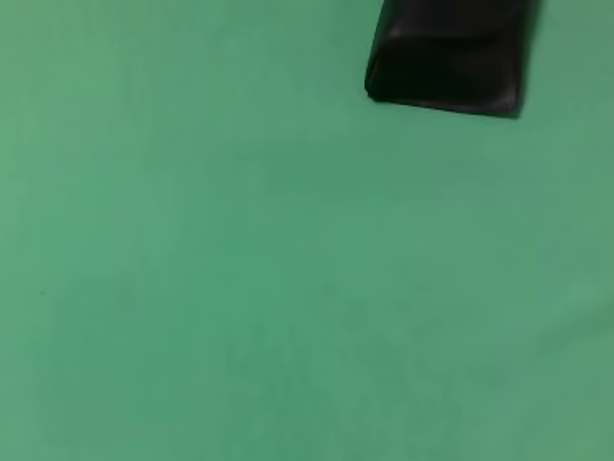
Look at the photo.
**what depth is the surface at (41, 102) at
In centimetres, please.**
40.2 cm.

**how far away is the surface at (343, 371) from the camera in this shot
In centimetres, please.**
36.3 cm.

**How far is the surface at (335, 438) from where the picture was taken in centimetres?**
35.1 cm.

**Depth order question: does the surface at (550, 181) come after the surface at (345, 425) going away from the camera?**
Yes.

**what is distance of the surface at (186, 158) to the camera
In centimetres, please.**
39.8 cm.

